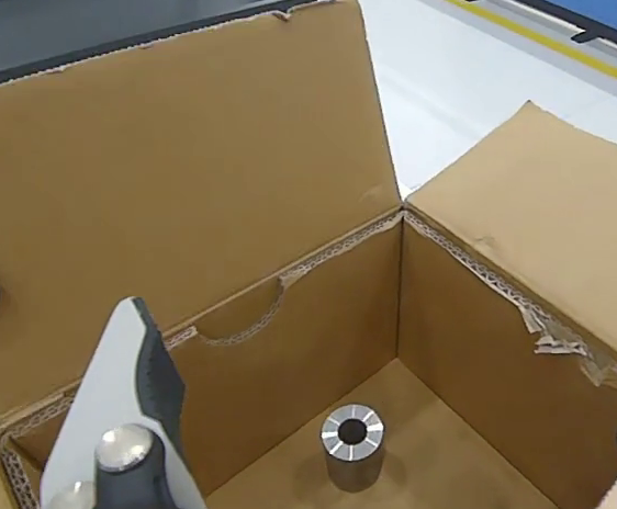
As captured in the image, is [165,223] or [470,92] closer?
[165,223]

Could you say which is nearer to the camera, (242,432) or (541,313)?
(541,313)

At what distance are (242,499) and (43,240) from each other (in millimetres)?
220

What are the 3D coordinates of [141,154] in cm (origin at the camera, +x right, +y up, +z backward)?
(-7.3, 4.2, -25.4)

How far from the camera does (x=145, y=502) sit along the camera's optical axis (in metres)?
0.089

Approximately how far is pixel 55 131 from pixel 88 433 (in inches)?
6.54

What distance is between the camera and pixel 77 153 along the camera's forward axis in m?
0.242

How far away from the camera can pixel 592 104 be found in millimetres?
1783

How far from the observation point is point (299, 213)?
29.8 cm

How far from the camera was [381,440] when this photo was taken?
343 millimetres

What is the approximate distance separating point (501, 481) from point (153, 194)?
0.284 m

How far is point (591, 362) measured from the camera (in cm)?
24.8

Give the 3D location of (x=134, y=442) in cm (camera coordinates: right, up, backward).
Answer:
(-2.9, -3.2, -9.9)

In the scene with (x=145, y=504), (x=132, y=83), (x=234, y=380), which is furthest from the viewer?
(x=234, y=380)

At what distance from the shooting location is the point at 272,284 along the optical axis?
305 millimetres

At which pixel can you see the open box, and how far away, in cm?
(508, 365), 30.8 cm

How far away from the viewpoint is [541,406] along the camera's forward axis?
299 mm

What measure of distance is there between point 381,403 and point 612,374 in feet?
0.641
